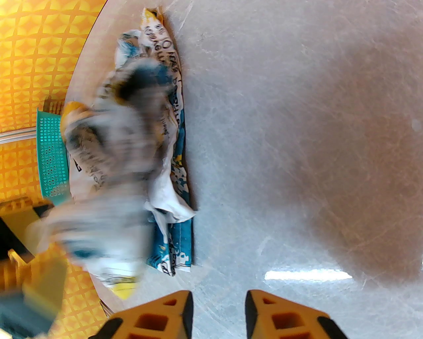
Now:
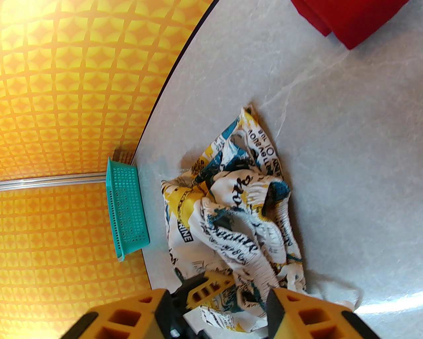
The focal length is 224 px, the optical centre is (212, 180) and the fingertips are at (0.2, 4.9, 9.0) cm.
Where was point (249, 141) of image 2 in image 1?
[144, 39]
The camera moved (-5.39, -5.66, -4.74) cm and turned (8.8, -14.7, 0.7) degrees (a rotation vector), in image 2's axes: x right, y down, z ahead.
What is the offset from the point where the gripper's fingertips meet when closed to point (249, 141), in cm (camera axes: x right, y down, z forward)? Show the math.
In image 1: (144, 39)
Lens distortion: too large to triangulate
Depth ≈ 24.2 cm
Right of the camera = (x - centre x) × depth / focal length = (249 - 212) × 24.2 / 224 = 4.0 cm
Down from the camera = (y - centre y) × depth / focal length = (141 - 180) × 24.2 / 224 = -4.2 cm
From the fingertips = (right, down, depth) - fingertips = (4.0, -4.2, 24.2) - (0.2, 4.9, 9.0) = (3.8, -9.1, 15.2) cm
Between the fingers? no
